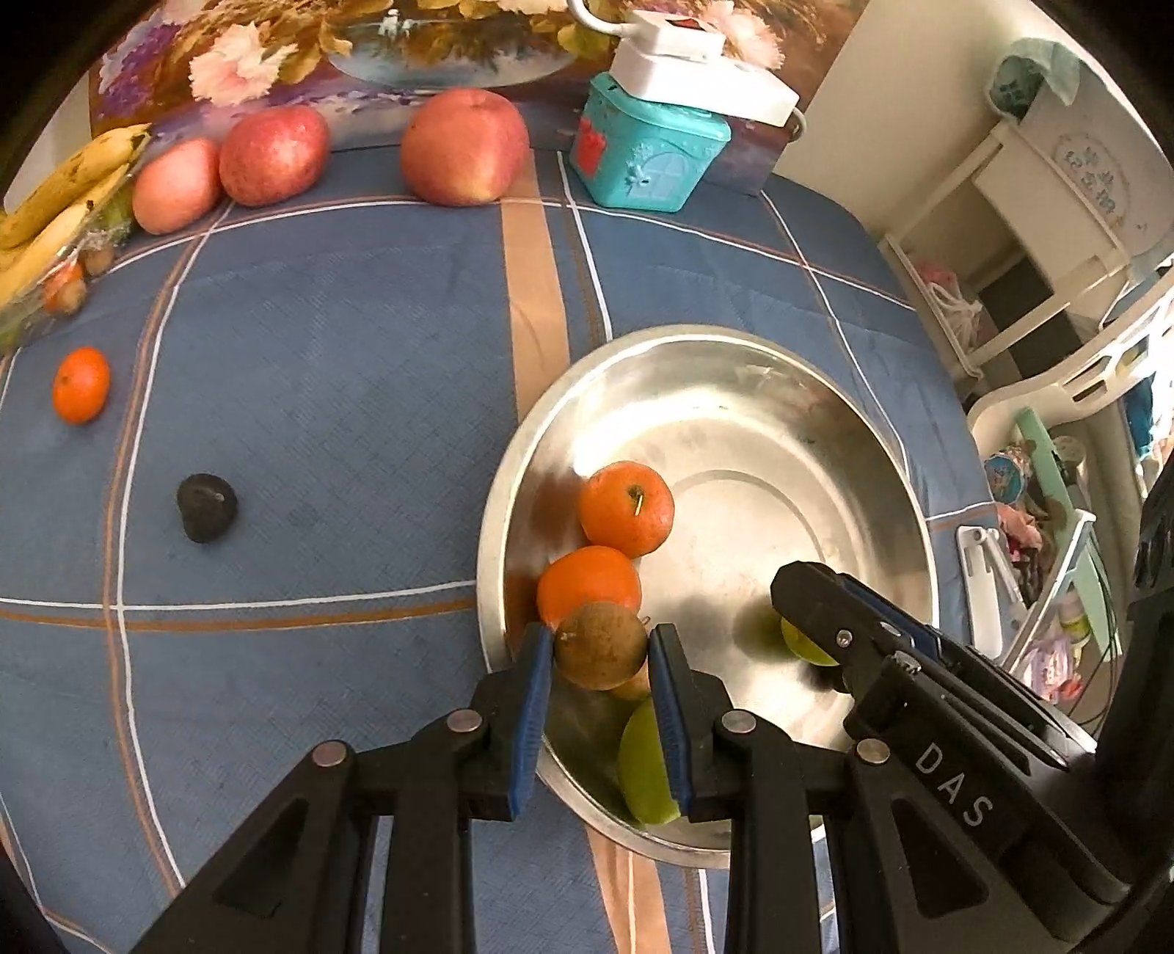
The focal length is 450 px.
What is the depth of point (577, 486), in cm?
17.4
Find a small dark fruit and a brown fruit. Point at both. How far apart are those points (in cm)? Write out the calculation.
Small dark fruit: at (205, 498), depth ≈ 11.7 cm
Brown fruit: at (601, 643), depth ≈ 11.1 cm
Offset in the image plane ≈ 14.7 cm
Depth offset = 11.7 - 11.1 = 0.6 cm
Straight-line distance = sqrt(offset in the image plane^2 + depth offset^2) = sqrt(14.7^2 + 0.6^2) = 14.7 cm
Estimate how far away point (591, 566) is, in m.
0.145
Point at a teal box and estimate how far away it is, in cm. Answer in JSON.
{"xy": [637, 153], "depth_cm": 20.0}
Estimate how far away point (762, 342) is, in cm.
19.5
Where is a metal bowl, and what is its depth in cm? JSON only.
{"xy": [776, 472], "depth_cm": 21.4}
